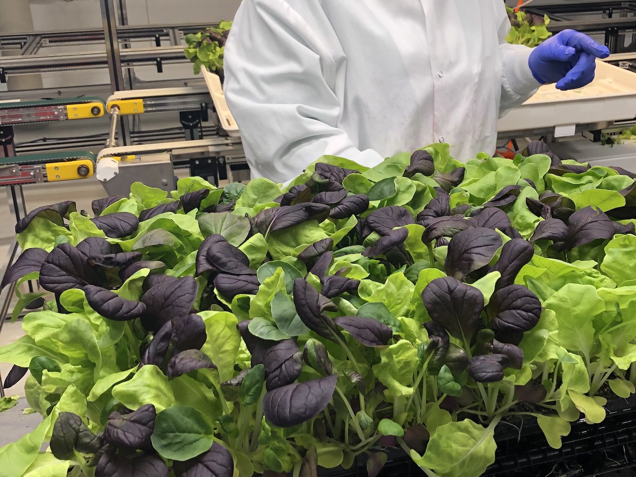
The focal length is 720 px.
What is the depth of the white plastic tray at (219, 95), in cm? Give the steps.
Endpoints: (205, 68), (230, 134)
Real size ≈ 22.8 cm
Size in the image = √((230 - 205)² + (134 - 68)²) = 71 px
Depth = focal length × real size / size in the image = 720 × 22.8 / 71 = 231.2 cm
